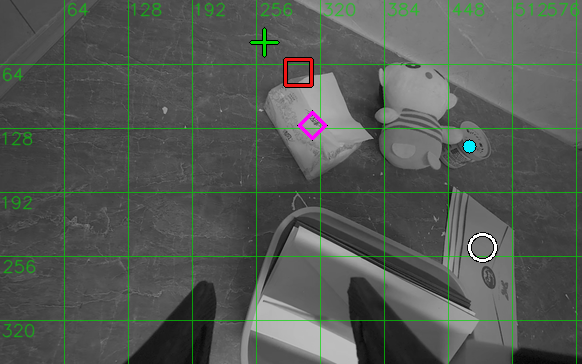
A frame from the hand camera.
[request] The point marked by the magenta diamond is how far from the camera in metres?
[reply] 0.298
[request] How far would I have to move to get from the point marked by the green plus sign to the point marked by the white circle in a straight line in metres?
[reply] 0.488
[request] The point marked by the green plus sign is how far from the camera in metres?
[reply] 0.378
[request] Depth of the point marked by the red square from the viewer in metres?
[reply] 0.382
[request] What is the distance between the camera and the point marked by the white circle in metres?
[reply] 0.390
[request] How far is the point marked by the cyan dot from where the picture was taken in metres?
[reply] 0.389
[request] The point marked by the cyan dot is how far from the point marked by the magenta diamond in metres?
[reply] 0.287
